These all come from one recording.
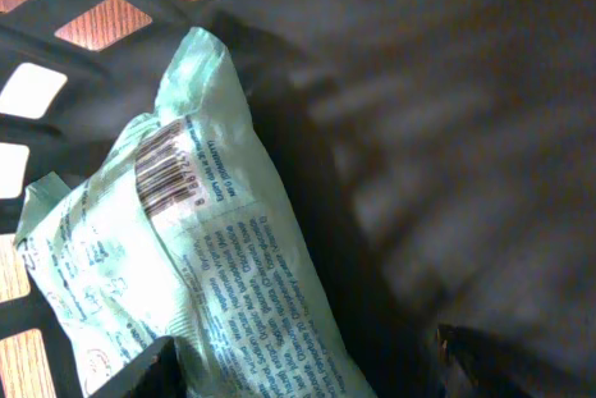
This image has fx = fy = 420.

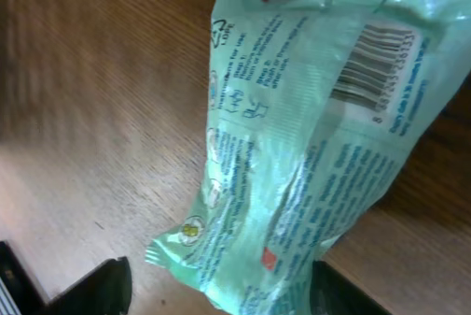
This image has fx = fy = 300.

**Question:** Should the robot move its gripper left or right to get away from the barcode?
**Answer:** Left

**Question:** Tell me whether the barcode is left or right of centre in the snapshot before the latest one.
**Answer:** Left

